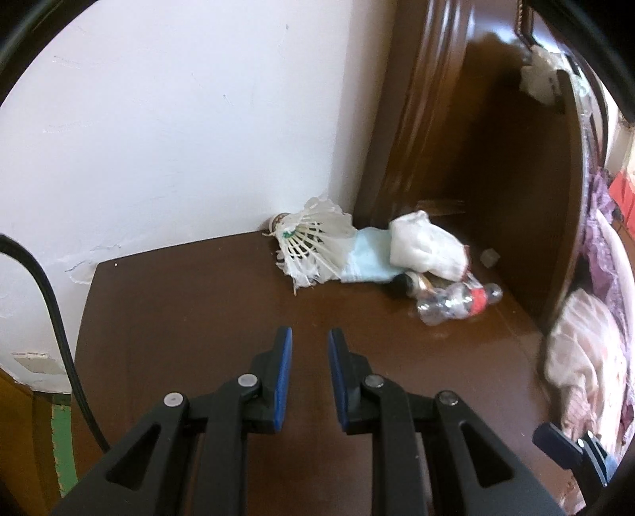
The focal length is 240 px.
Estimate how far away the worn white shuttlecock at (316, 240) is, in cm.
17.9
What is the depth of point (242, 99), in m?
0.144
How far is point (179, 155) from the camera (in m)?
0.158
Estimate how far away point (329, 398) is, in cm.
13.5
